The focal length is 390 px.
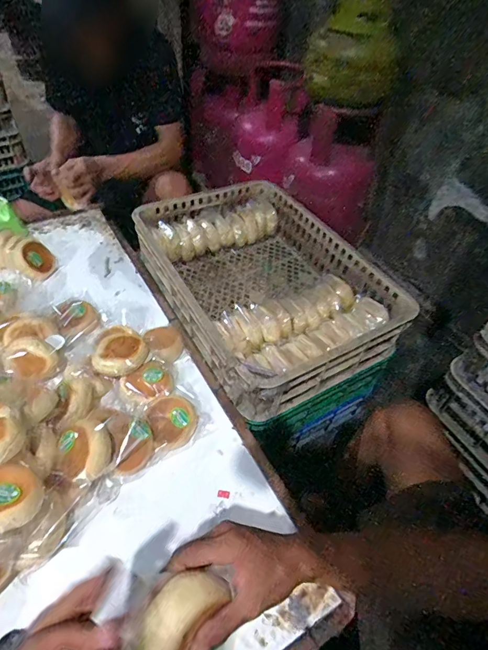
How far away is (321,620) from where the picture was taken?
529 mm

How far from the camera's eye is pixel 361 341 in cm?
72.1

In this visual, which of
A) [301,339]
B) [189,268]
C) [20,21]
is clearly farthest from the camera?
[20,21]

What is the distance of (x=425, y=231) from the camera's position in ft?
3.392

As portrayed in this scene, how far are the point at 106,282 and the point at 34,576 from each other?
61.2cm

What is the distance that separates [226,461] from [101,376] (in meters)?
0.279

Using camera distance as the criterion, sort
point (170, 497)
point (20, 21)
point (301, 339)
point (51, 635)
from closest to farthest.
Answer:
1. point (51, 635)
2. point (170, 497)
3. point (301, 339)
4. point (20, 21)

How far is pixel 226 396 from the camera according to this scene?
757 mm

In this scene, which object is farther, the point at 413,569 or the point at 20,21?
the point at 20,21

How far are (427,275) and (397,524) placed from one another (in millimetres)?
883

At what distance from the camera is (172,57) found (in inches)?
38.63

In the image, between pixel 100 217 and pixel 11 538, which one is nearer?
pixel 11 538

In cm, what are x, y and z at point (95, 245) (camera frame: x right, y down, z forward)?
(-40.7, -21.8, 105.8)

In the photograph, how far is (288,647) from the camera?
510mm

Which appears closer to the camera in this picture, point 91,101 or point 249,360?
point 249,360

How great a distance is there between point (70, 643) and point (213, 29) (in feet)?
4.059

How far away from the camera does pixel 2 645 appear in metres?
0.423

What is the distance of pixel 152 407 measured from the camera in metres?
0.678

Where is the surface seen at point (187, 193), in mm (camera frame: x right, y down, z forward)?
(-155, -362, 1059)

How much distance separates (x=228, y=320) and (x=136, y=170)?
0.528 m

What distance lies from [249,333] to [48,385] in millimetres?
393

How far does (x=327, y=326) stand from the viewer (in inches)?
31.76

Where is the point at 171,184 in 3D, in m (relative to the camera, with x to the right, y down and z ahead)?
(-0.196, -0.381, 1.044)
